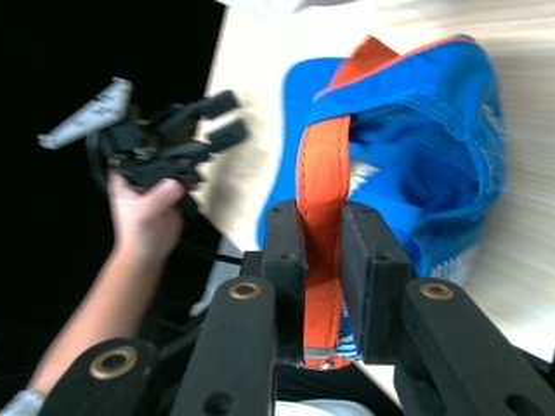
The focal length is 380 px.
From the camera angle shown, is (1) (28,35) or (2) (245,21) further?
(1) (28,35)

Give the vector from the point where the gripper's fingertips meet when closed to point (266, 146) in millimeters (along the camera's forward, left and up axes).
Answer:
(278, 23, 70)

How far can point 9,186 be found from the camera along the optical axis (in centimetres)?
99.3

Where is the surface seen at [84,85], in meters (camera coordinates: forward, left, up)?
(1.009, 0.512, 0.325)

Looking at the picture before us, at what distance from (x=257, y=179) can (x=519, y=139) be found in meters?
0.256

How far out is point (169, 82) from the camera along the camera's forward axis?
43.91 inches

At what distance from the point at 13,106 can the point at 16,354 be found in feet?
2.363

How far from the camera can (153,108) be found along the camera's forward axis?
1116 millimetres

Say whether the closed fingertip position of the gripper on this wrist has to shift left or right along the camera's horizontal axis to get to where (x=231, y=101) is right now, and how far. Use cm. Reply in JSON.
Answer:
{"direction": "left", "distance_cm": 6.0}

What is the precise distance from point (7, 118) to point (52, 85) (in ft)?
0.440

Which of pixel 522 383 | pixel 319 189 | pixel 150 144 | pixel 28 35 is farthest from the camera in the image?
pixel 28 35

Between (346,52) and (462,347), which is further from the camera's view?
(346,52)

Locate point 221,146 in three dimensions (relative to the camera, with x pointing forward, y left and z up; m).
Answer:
(0.359, 0.053, 0.058)

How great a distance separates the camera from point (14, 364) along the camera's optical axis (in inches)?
44.59

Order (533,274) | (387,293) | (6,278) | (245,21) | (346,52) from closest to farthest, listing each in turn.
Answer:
(387,293)
(533,274)
(346,52)
(245,21)
(6,278)

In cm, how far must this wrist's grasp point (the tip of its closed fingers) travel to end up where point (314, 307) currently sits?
2.6

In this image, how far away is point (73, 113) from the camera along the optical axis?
3.335 ft

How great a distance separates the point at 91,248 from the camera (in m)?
1.157

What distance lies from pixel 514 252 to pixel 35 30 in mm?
1113

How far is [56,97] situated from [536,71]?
1087 mm

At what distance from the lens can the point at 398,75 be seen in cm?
12.3

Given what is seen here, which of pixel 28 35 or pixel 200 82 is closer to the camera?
pixel 28 35

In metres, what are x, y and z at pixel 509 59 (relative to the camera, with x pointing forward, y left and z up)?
(0.193, -0.122, 0.078)

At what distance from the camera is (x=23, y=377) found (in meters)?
1.141

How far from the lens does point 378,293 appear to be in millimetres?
77

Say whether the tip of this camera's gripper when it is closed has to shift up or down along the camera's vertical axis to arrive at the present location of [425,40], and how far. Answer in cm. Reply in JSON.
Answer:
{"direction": "up", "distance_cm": 11.4}
